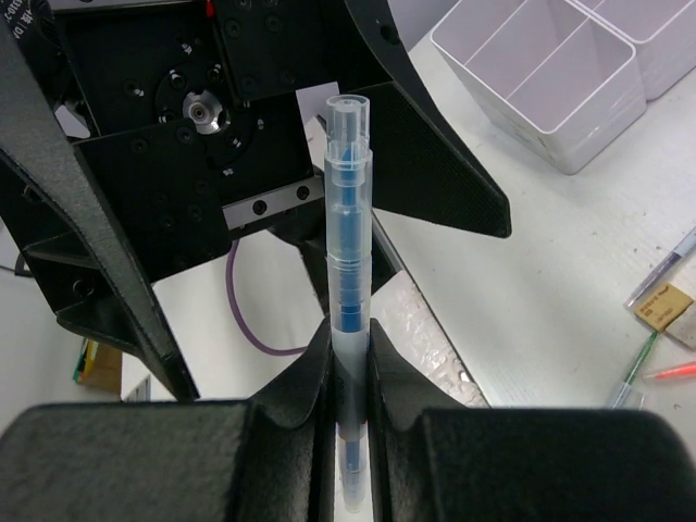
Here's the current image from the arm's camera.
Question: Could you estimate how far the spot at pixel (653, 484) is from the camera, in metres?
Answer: approx. 0.030 metres

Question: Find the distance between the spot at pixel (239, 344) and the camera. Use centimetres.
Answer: approx. 63.2 centimetres

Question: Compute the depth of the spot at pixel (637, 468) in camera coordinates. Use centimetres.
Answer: approx. 3.1 centimetres

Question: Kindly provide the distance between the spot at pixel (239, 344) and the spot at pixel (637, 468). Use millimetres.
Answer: approx. 639 millimetres

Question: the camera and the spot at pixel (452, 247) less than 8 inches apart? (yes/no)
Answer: no

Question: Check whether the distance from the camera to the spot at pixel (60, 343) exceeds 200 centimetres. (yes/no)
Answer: yes

